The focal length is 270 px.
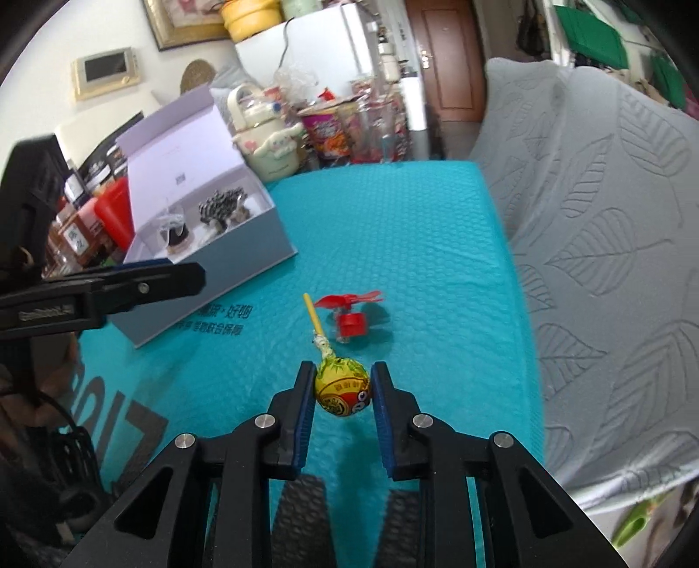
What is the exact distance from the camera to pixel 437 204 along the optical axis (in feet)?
0.824

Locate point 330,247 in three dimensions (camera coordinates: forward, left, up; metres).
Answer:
(0.261, 0.013, 0.050)

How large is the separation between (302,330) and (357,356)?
0.051 meters

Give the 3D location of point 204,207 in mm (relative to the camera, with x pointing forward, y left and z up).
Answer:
(263, 157, 102)

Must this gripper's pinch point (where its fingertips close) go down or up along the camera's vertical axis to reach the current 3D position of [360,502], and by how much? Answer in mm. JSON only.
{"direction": "down", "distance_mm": 73}

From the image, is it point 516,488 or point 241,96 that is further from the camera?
point 241,96

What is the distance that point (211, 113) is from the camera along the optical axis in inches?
15.50

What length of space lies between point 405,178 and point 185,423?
1.110 feet

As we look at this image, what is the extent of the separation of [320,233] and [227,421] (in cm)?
20.3

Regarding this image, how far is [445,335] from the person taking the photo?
6.49 inches

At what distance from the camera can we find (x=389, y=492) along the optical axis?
0.114 m

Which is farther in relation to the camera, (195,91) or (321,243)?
(195,91)

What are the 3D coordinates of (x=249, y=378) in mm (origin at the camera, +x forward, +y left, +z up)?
(184, 69, -59)

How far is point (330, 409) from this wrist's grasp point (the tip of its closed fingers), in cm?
2.6

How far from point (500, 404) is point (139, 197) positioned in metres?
0.561

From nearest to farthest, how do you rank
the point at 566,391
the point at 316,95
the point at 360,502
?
the point at 360,502, the point at 566,391, the point at 316,95

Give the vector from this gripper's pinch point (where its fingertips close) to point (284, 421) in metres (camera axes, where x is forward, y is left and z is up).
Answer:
(-0.050, 0.020, -0.003)

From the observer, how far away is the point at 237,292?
9.96 inches

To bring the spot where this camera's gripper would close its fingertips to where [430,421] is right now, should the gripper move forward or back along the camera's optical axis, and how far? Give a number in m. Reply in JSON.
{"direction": "back", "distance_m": 0.054}

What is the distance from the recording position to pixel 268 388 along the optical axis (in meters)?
0.175

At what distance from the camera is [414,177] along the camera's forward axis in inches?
11.52

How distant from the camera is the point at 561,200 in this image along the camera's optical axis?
241 mm

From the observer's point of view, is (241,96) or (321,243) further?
(241,96)

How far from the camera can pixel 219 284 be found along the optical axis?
0.250 m

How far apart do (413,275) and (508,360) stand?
9.9 cm

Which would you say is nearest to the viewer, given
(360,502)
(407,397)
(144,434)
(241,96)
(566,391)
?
(407,397)

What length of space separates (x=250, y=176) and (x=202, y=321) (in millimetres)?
235
